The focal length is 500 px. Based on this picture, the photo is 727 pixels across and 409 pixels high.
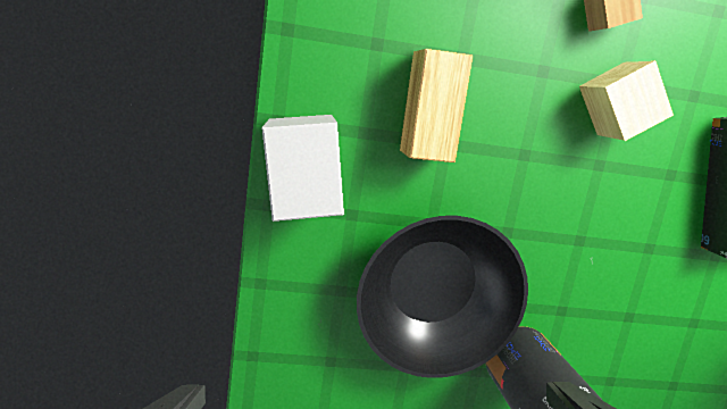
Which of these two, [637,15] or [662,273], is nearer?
[637,15]

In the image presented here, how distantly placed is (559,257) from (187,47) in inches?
38.54

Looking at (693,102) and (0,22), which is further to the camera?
(0,22)

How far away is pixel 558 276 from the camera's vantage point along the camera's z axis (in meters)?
0.392

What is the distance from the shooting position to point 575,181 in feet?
1.228

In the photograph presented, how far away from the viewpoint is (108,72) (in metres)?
1.102

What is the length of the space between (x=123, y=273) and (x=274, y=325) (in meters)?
0.989

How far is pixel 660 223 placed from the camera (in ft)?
1.283

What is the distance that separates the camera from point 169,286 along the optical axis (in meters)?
1.238

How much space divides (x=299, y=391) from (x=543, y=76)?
29.7 centimetres

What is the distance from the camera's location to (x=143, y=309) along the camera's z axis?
4.085ft

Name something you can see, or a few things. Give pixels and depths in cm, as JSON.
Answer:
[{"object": "cube", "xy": [611, 13], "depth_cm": 32.3}, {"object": "can", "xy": [531, 370], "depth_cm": 34.3}, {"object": "bowl", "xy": [442, 297], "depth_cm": 38.1}, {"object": "block", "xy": [303, 167], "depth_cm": 28.6}]

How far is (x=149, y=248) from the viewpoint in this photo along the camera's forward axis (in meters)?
1.209

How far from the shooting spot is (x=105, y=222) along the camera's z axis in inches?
46.52

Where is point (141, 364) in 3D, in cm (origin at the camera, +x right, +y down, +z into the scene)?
(-56.6, 40.7, 128.0)

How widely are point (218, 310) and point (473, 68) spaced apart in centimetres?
108.4

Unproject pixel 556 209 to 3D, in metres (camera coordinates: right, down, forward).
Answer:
(0.145, 0.004, 0.378)

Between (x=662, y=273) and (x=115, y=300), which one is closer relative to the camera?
(x=662, y=273)
